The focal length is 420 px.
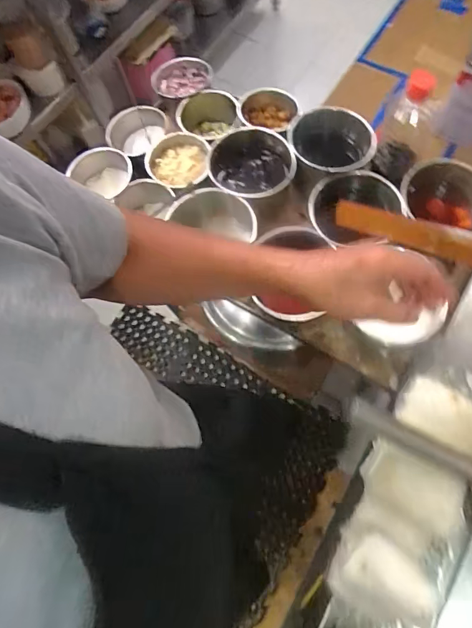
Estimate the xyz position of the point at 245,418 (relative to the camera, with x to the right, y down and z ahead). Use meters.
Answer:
(0.036, 0.317, 1.350)

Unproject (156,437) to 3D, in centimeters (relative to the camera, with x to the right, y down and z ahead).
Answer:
(-5.1, 7.9, 29.2)

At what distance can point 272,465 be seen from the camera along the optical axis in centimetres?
129.3

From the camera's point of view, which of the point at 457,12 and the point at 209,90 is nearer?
the point at 209,90

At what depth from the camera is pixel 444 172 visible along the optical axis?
25.96 inches

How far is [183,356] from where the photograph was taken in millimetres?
1399

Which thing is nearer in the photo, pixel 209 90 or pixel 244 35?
pixel 209 90

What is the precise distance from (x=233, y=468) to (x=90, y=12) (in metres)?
1.53

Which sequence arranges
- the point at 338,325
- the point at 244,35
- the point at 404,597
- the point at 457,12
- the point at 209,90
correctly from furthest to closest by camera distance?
the point at 244,35 → the point at 457,12 → the point at 209,90 → the point at 338,325 → the point at 404,597

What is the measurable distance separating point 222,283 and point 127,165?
19.05 inches

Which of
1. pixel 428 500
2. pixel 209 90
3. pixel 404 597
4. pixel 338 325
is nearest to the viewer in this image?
pixel 404 597

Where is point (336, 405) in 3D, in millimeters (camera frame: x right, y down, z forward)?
(297, 262, 1249)

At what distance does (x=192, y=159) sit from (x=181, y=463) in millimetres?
946

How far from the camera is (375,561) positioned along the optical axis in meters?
0.50

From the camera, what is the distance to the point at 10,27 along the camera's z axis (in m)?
1.17

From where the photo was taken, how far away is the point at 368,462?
0.56m

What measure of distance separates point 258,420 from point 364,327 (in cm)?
79.7

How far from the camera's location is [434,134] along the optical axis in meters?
1.42

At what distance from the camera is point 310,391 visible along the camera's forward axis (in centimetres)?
127.7

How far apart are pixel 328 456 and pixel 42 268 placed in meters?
1.15

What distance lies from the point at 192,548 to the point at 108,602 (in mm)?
236

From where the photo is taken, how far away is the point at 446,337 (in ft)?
2.07

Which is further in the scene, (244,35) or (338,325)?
(244,35)
